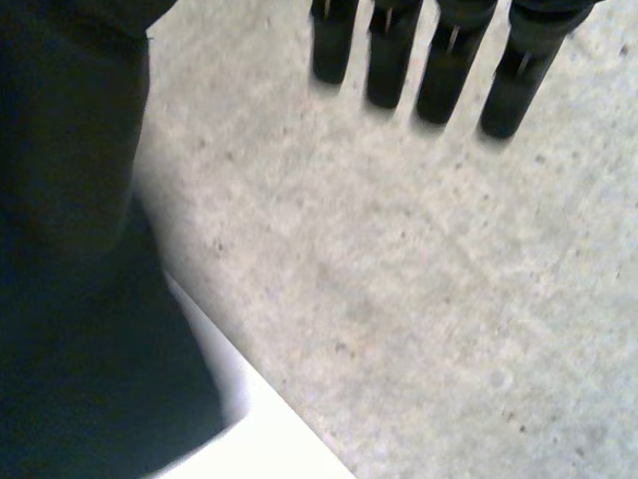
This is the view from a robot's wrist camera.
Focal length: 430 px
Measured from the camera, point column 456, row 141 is 51.7cm away.
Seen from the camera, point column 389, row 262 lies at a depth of 54.1cm.
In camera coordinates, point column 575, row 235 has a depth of 51.5cm.
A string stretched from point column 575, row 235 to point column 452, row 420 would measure 27.8cm.
